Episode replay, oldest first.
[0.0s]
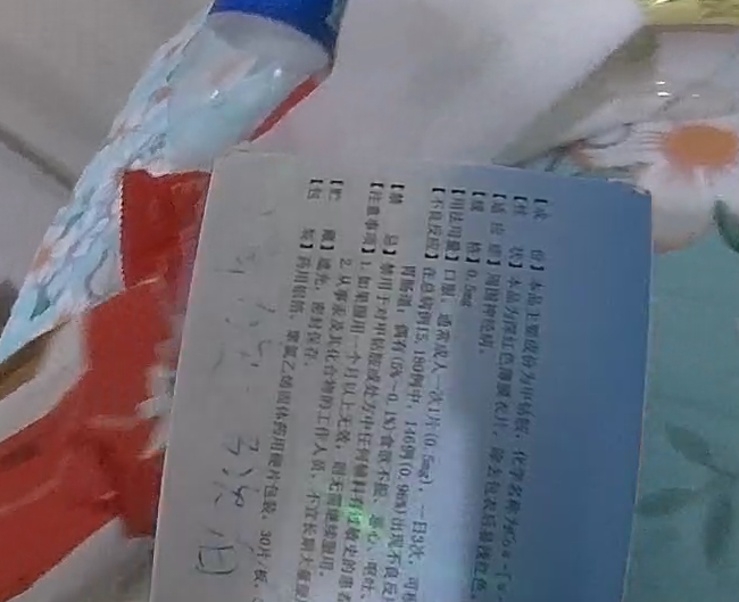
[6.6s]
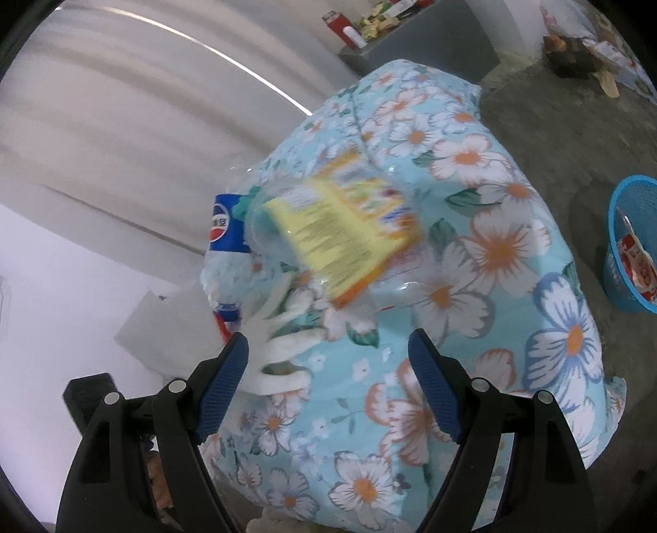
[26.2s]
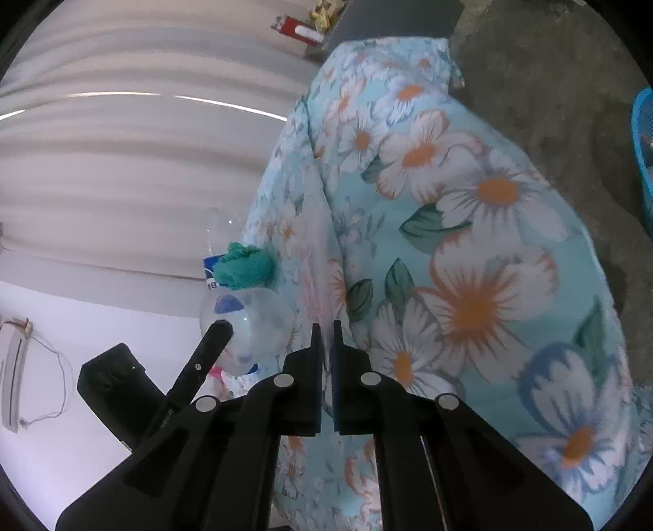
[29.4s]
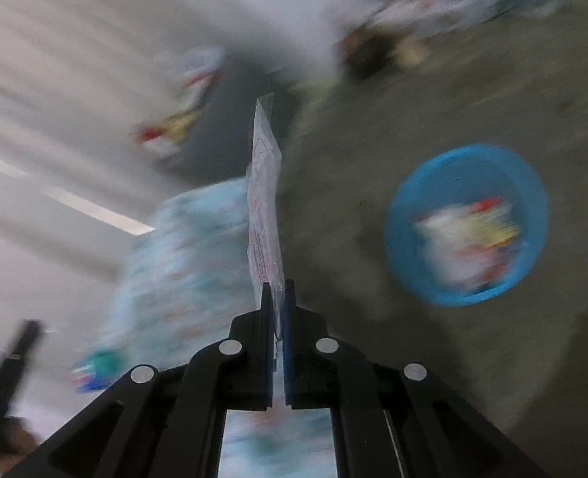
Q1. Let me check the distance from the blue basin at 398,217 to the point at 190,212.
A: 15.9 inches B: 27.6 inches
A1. A

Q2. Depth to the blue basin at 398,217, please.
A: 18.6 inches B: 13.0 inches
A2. A

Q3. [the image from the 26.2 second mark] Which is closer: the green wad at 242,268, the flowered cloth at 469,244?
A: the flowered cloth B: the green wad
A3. A

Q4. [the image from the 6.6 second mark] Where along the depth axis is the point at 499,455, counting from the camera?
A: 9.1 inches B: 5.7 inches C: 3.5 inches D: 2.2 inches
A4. C

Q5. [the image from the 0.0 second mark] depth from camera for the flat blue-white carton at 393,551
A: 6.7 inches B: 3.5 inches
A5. B

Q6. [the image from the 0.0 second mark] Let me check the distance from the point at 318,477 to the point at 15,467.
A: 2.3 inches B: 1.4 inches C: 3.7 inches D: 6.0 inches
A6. D

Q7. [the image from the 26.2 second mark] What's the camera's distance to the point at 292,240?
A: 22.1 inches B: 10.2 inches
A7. B

